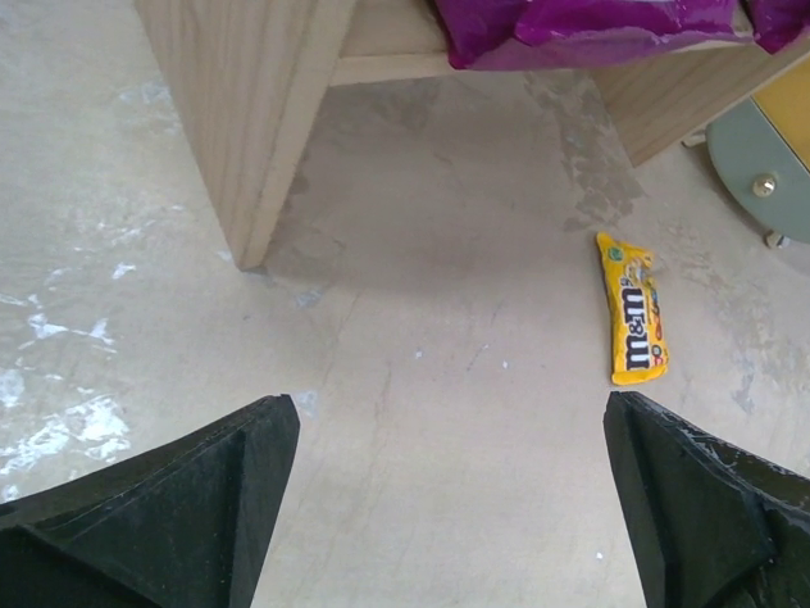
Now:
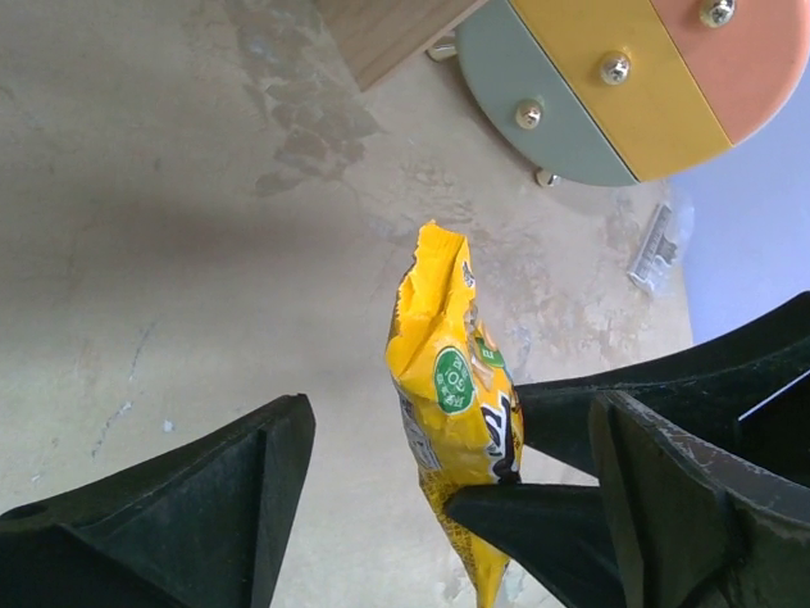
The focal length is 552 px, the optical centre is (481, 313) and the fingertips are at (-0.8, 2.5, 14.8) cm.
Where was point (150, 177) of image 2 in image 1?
[508, 213]
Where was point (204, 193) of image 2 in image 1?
[535, 225]
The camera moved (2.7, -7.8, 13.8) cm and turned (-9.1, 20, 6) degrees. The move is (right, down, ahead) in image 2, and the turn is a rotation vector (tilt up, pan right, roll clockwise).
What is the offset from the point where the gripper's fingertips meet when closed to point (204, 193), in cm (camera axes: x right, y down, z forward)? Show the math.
Match in image 1: (535, 225)
Lens distortion: small
With the camera's turn undone = (535, 225) rotated by (9.1, -20, -6) degrees = (322, 132)
Disparity in x = 322 - 204 = 118 px
Pixels from centre = 322 - 481 = -159 px
Depth = (focal length * move right - pixels from centre * move ahead) / disparity = (552 * 2.7 - (-159) * 13.8) / 118 = (1490.4 - (-2194.2)) / 118 = 3684.6 / 118 = 31.2 cm
Right of the camera = (x - centre x) * depth / focal length = (204 - 481) * 31.2 / 552 = -15.7 cm
Down from the camera = (y - centre y) * depth / focal length = (193 - 313) * 31.2 / 552 = -6.8 cm
From the fingertips = (right, down, depth) - fingertips = (-15.7, -6.8, 31.2) - (-0.8, 2.5, 14.8) = (-14.9, -9.3, 16.4) cm
Between the fingers? no
